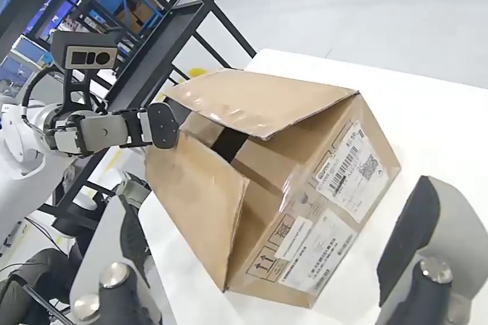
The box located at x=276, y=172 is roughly 33.7 centimetres across.
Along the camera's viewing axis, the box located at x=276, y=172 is 29.6 centimetres out.
